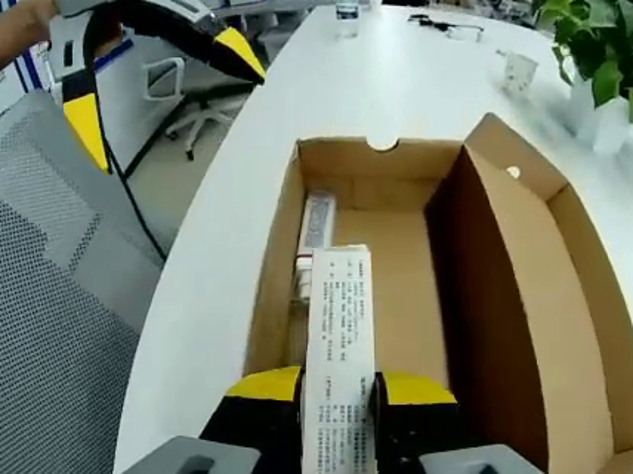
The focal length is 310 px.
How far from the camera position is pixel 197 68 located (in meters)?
1.621

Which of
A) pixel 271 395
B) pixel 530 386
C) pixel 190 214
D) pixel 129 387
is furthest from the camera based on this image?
pixel 190 214

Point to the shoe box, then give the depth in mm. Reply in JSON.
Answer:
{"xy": [531, 288], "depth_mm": 165}

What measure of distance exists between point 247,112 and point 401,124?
0.250 metres

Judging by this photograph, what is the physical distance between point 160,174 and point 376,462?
188.5 centimetres

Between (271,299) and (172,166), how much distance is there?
1782mm

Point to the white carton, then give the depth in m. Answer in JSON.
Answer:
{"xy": [337, 362], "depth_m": 0.114}

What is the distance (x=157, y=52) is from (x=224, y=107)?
2.055 feet

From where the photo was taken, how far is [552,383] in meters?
0.124

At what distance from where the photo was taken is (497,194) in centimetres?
21.7

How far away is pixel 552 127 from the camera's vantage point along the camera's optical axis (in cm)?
42.7

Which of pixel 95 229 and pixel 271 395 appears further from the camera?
pixel 95 229

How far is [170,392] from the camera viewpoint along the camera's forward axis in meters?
0.217

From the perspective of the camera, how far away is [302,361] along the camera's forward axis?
0.228m

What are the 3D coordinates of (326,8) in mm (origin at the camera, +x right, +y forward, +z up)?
(25, 1128, 1025)

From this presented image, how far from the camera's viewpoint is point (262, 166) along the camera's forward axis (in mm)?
387

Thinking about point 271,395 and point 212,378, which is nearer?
point 271,395

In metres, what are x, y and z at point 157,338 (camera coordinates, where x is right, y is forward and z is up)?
(-0.145, 0.247, -0.093)

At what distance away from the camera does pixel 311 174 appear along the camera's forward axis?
0.947 ft
